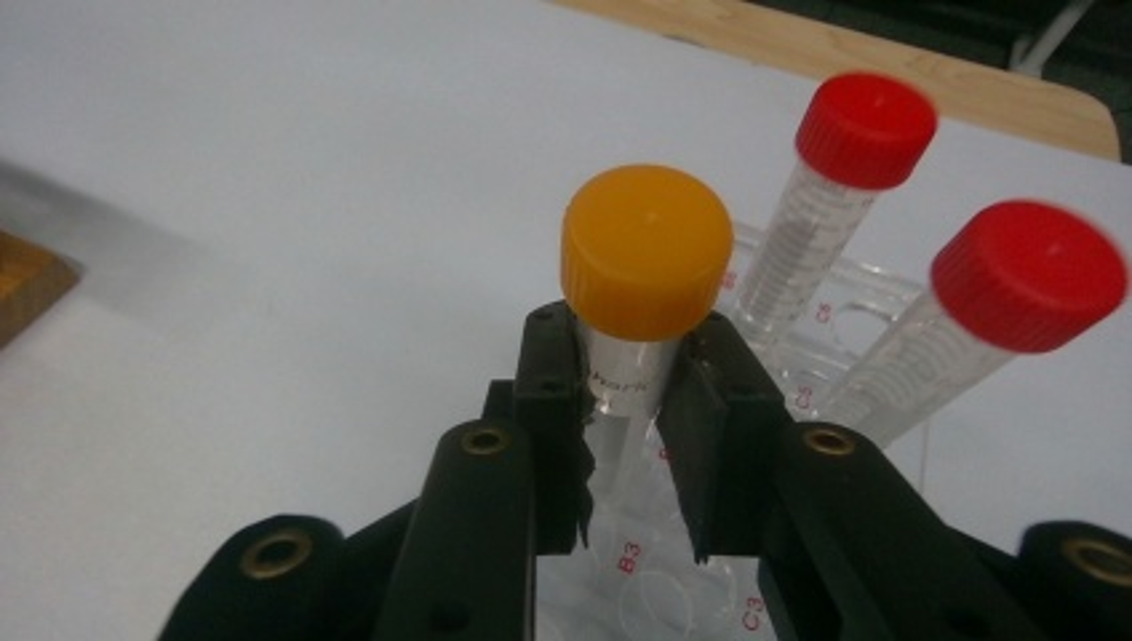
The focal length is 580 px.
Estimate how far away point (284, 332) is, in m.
0.215
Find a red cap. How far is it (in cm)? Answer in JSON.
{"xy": [1026, 271], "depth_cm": 7.8}
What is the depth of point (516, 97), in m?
0.295
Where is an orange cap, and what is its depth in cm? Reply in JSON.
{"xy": [647, 223], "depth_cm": 5.7}
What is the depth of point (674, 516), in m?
0.160
